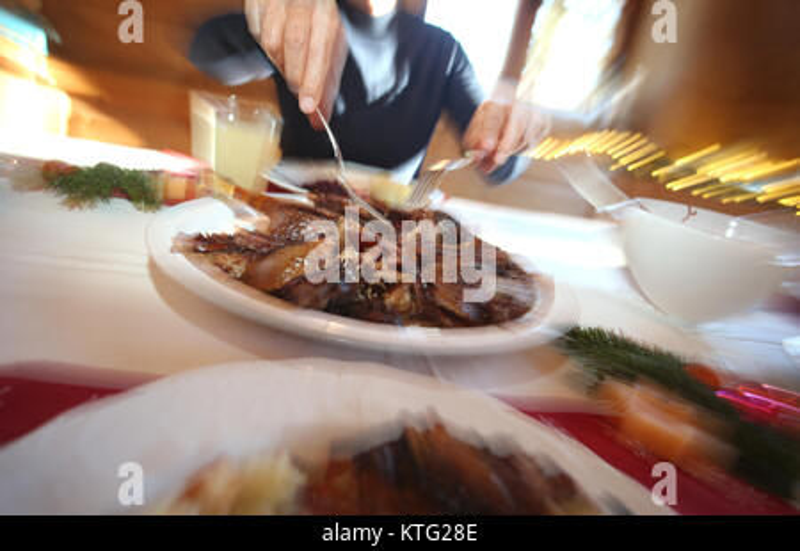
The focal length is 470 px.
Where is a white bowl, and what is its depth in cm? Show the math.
Location: (701, 258)
Edges: (623, 240), (783, 278)
Size in the image = sqrt((783 - 623)**2 + (278 - 240)**2) = 164 px
Actual size ~ 15.1 cm
Depth = focal length * actual size / size in the image = 470 * 15.1 / 164 = 43.3 cm
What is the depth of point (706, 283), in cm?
41.7
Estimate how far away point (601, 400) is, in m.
0.296
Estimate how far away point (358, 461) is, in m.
0.213
